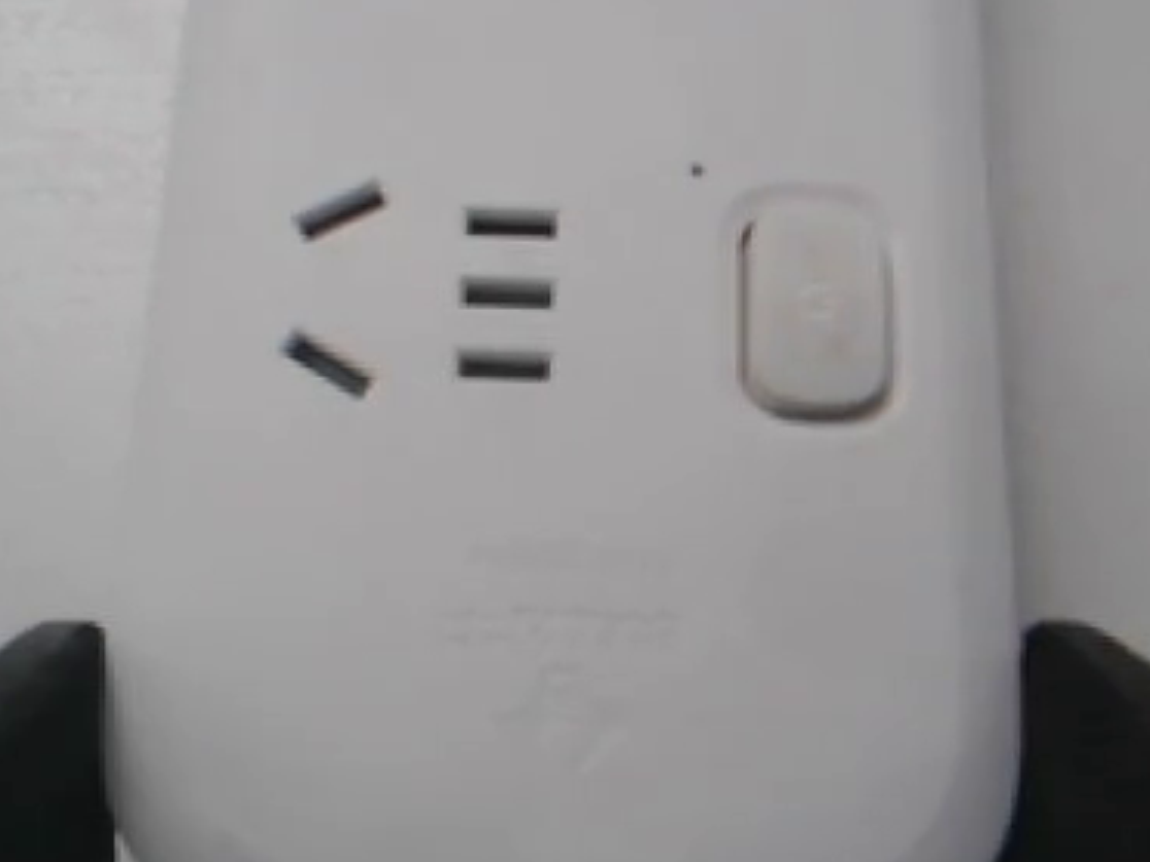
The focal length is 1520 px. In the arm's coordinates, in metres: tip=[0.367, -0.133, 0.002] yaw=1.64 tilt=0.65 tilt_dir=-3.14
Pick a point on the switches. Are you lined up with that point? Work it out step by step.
Switches: at (811, 304)
Going straight down, the gripper lands at: (575, 794)
Error right in the image ≈ 0.019 m
Error up in the image ≈ 0.038 m
Image right, in the arm's axes = (cos(yaw), sin(yaw)) = (cos(1.64), sin(1.64)) = (-0.069, 0.998)
Image up, in the arm's axes = (-sin(yaw), cos(yaw)) = (-0.998, -0.069)
Move = error right * image right + error up * image up = 0.019 * (-0.069, 0.998) + 0.038 * (-0.998, -0.069) = (-0.039, 0.016) m
Target = tip + move = (0.367, -0.133) + (-0.039, 0.016) = (0.328, -0.117) m
Distance to move = sqrt((-0.039)^2 + 0.016^2) = 0.042 m
Lined up (within 0.02 m)? 0.042 >= 0.02, so no
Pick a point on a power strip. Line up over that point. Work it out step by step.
Power strip: at (561, 489)
Going straight down, the gripper lands at: (575, 794)
Error right in the image ≈ -0.001 m
Error up in the image ≈ 0.022 m
Image right, in the arm's axes = (cos(yaw), sin(yaw)) = (cos(1.64), sin(1.64)) = (-0.069, 0.998)
Image up, in the arm's axes = (-sin(yaw), cos(yaw)) = (-0.998, -0.069)
Move = error right * image right + error up * image up = -0.001 * (-0.069, 0.998) + 0.022 * (-0.998, -0.069) = (-0.022, -0.003) m
Target = tip + move = (0.367, -0.133) + (-0.022, -0.003) = (0.345, -0.136) m
Distance to move = sqrt((-0.022)^2 + (-0.003)^2) = 0.022 m
Lined up to begin with (within 0.02 m)? 0.022 >= 0.02, so no
